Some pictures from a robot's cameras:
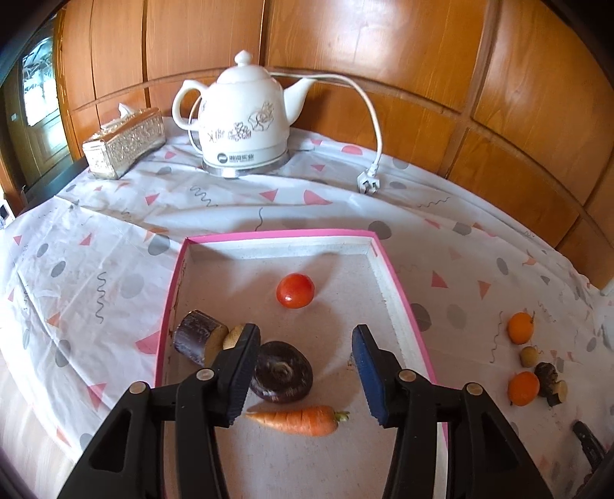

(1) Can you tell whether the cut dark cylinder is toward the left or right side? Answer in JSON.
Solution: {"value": "left"}
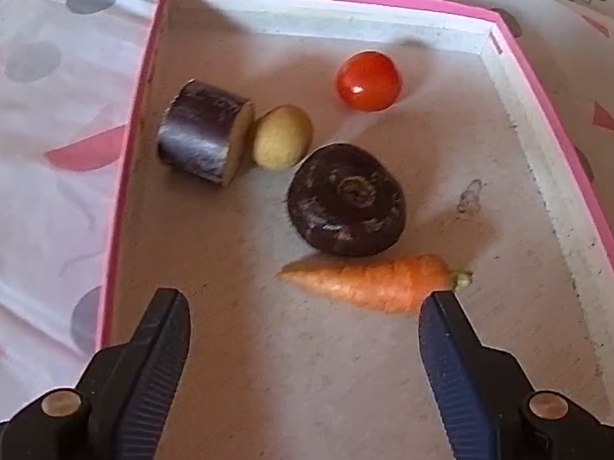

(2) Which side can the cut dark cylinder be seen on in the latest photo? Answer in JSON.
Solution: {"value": "left"}
